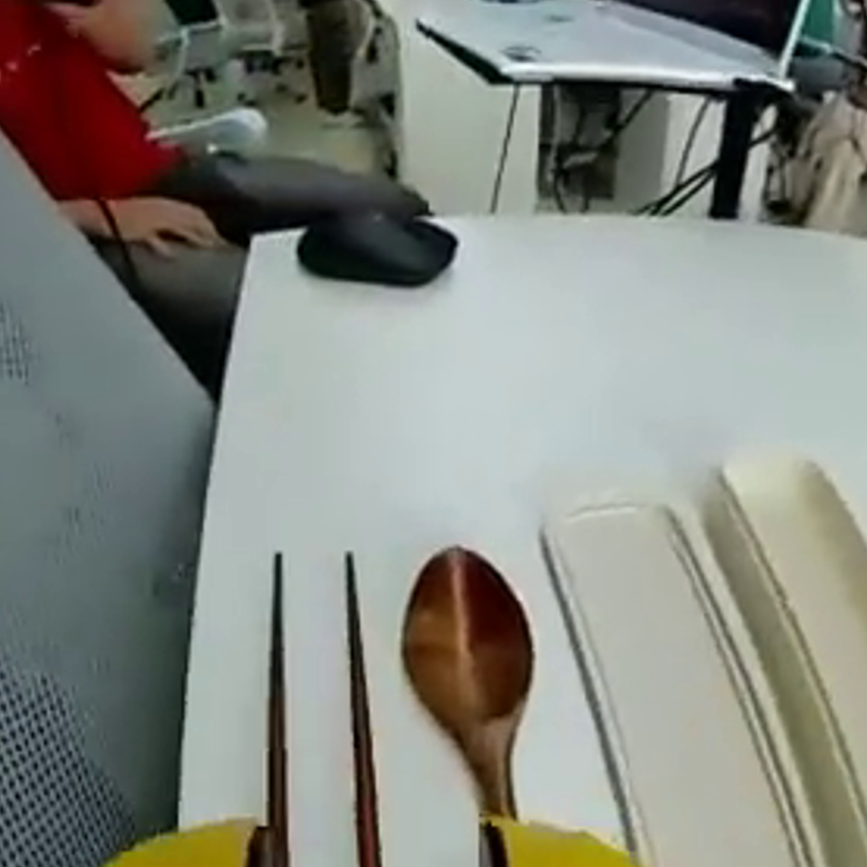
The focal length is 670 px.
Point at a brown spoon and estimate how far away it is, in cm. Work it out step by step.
Location: (471, 658)
Opposite edges: (407, 673), (525, 688)
Apparent size = sqrt((525 - 407)^2 + (688 - 673)^2) = 119 px
True size: about 3.6 cm
Distance from the camera = focal length * true size / apparent size = 670 * 3.6 / 119 = 20.3 cm
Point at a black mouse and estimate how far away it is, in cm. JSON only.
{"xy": [361, 245], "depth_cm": 36.8}
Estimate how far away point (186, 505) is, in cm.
27.4
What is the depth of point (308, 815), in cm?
18.0
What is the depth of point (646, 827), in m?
0.166
